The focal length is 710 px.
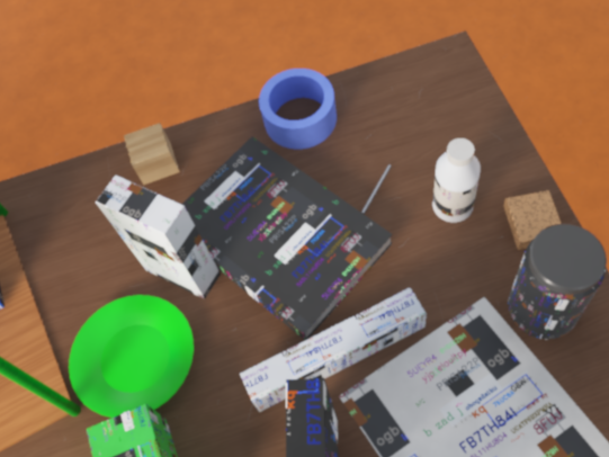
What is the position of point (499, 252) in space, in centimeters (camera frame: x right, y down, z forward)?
(24.0, 3.0, 87.4)

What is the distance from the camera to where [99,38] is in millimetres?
2130

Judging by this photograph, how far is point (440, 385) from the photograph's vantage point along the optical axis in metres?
0.806

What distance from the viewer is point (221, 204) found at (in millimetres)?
923

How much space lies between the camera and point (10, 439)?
32.69 inches

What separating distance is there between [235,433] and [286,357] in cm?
10.6

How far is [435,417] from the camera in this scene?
79.1 cm

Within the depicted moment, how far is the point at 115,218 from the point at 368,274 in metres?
0.310

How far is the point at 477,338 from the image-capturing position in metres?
0.827

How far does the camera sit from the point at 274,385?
2.566 feet

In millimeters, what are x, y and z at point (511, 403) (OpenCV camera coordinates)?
(230, 194, 788)

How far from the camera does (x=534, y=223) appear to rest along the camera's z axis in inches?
33.99

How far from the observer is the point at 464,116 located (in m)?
0.973

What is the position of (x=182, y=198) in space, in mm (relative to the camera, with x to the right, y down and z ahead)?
(-164, -40, 963)
